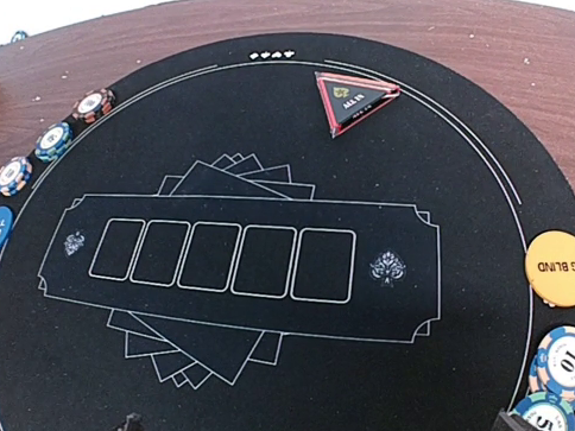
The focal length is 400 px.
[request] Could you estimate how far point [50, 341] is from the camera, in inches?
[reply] 9.0 inches
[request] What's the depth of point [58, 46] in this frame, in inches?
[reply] 18.6 inches
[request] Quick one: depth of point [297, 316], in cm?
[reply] 21.5 centimetres
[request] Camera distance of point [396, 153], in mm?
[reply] 264 millimetres
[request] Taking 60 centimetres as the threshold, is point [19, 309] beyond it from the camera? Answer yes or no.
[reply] no
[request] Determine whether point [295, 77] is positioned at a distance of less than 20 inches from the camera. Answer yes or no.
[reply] yes
